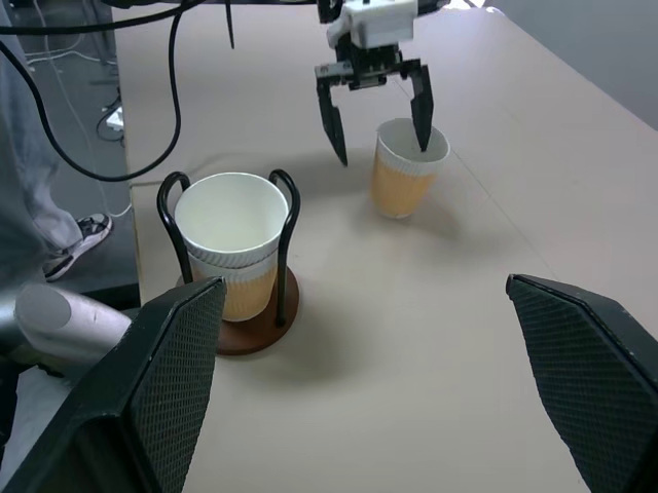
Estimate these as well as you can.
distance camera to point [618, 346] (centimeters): 6.7
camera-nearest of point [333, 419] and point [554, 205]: point [333, 419]
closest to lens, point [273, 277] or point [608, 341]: point [608, 341]
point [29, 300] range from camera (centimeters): 42.3
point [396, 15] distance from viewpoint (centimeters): 29.4
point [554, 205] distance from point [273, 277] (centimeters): 39.4
